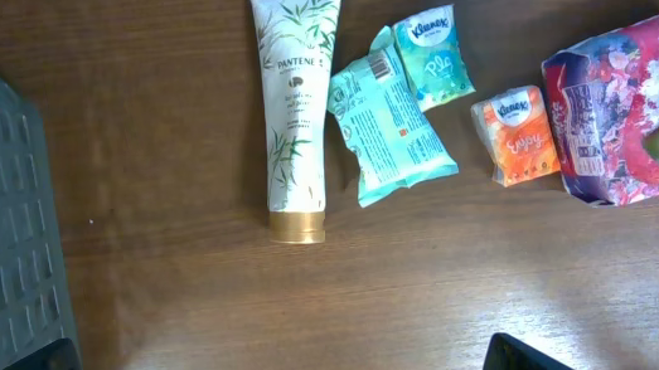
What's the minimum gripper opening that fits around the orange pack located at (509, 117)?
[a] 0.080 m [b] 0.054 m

[b] 0.054 m

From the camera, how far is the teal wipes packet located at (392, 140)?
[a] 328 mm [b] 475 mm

[a] 328 mm

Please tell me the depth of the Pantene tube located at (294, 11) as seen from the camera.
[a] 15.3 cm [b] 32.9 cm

[b] 32.9 cm

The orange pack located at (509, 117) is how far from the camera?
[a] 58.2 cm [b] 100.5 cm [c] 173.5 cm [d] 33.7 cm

[d] 33.7 cm

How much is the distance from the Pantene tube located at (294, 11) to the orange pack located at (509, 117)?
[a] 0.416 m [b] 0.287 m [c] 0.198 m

[c] 0.198 m

